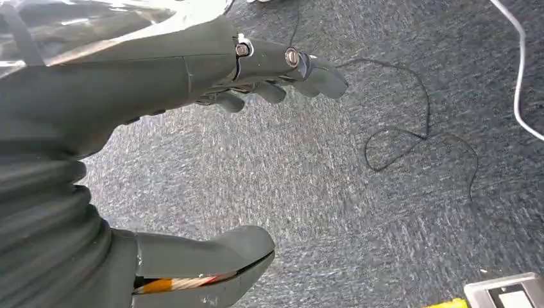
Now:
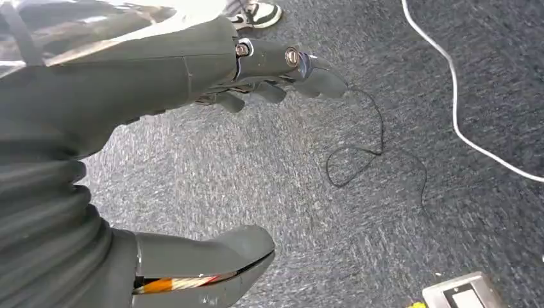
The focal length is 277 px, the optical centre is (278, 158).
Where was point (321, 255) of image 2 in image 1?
[352, 240]
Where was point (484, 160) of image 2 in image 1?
out of view
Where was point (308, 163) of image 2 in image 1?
[344, 144]
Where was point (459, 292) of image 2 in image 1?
[507, 292]
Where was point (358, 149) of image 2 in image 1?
[400, 132]
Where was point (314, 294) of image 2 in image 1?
[343, 280]
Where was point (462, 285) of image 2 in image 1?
[512, 285]
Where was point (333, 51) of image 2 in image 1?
[377, 24]
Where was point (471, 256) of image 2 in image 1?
[524, 255]
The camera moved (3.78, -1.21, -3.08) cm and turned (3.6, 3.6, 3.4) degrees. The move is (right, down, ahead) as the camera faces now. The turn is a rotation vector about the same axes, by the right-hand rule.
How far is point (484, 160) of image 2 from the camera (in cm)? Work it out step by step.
Same point in image 1: out of view, so can't triangulate
Depth by eye ~ 56.6 cm
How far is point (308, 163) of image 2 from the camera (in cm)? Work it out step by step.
Same point in image 1: (344, 144)
Lens distortion: small
With the camera's turn undone = (344, 144) rotated by (-3.6, -3.6, -3.4) degrees = (325, 158)
Parallax in x = 325 - 308 = 17 px
Pixels from centre = 325 - 278 = 47 px
Depth = (focal length * move right - pixels from centre * move ahead) / parallax = (277 * 3.78 - 47 * (-3.08)) / 17 = (1047.06 - (-144.76)) / 17 = 1191.82 / 17 = 70.1 cm
